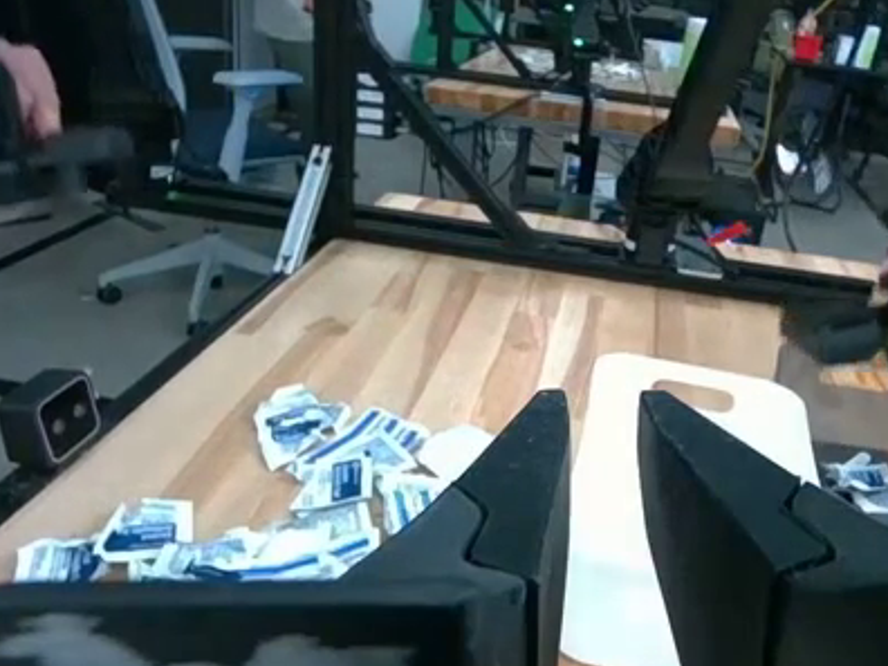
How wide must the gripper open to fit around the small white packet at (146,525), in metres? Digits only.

0.047

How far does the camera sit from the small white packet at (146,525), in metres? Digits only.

0.419

